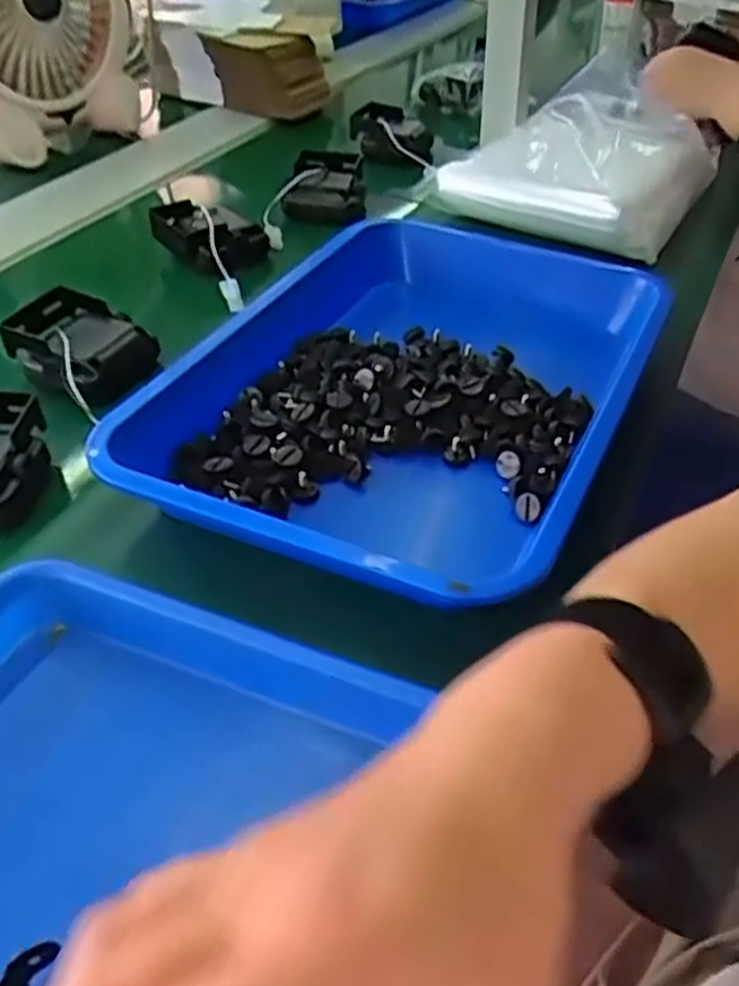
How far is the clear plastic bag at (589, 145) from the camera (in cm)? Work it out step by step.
Endpoints: (432, 205), (632, 62)
Actual size ≈ 24.6 cm
Size in pixels = √((632 − 432)² + (205 − 62)²) = 246 px
Focal length ≈ 830 px
Distance from the camera = focal length × actual size / size in pixels = 830 × 24.6 / 246 = 83.0 cm
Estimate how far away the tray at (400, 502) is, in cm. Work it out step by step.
Endpoints: (107, 412), (555, 563)
Actual size ≈ 31.7 cm
Size in pixels = √((555 − 107)² + (563 − 412)²) = 473 px
Distance from the camera = focal length × actual size / size in pixels = 830 × 31.7 / 473 = 55.6 cm
